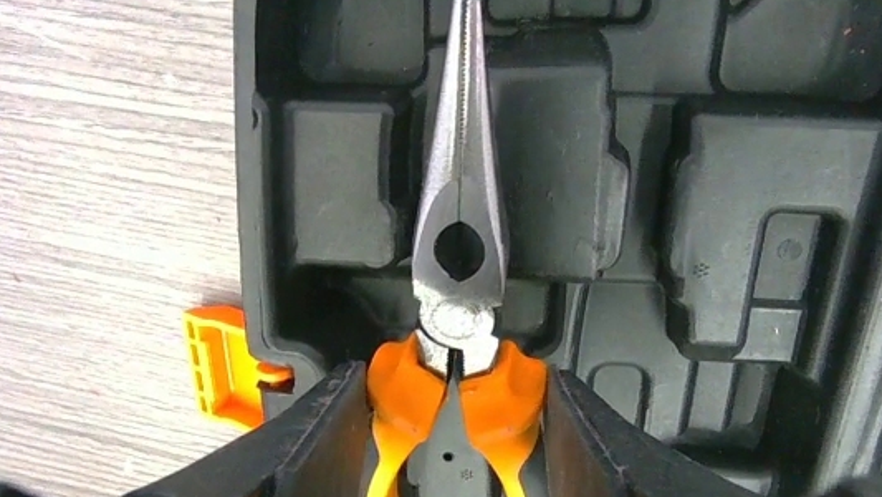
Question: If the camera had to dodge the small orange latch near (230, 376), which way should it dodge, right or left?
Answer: right

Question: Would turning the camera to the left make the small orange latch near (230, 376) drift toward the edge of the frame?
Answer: no

